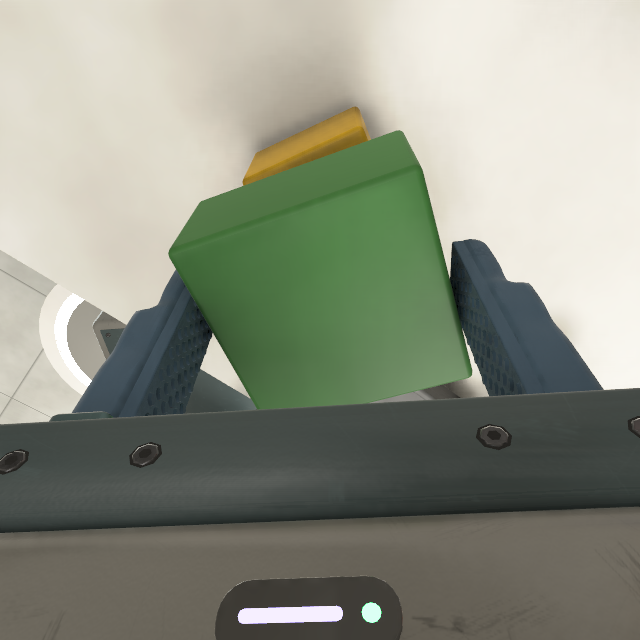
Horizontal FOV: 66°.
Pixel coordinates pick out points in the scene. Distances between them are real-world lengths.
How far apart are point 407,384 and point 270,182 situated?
2.97 inches

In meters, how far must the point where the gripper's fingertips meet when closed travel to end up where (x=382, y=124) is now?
0.090

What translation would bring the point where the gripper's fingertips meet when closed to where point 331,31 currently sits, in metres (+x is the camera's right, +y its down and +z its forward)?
(0.001, -0.100, 0.032)

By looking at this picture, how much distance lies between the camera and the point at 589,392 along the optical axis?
7.5 cm

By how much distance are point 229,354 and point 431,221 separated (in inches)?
2.77

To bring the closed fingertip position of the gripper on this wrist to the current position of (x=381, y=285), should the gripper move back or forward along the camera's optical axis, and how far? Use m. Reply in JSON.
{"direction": "back", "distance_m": 0.027}

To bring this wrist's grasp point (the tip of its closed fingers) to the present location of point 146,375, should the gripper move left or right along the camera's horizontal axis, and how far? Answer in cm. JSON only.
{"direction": "left", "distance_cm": 4.2}

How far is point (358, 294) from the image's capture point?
0.138 meters

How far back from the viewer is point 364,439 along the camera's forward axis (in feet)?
0.235

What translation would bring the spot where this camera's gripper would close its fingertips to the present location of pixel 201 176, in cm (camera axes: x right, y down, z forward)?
(-5.8, -5.2, 6.5)

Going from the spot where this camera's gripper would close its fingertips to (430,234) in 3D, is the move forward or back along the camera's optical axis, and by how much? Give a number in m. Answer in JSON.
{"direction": "back", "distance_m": 0.036}

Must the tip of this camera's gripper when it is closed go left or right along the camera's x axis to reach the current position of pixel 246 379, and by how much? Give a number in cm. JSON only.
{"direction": "left", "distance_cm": 2.7}

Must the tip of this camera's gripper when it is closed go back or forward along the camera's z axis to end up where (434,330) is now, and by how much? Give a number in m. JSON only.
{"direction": "back", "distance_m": 0.020}

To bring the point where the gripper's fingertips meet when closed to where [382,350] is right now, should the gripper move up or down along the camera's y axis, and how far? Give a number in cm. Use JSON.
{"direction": "down", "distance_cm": 2.3}

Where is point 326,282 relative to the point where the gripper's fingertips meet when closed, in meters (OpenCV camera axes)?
(-0.002, 0.004, -0.027)

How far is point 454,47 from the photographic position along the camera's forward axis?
0.648 ft

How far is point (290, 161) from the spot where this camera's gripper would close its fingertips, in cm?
5.2

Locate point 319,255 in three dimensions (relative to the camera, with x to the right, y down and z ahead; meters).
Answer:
(0.000, -0.017, 0.131)

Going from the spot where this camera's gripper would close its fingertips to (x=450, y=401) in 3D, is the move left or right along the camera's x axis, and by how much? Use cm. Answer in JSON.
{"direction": "right", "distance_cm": 1.7}

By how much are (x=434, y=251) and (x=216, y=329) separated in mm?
66
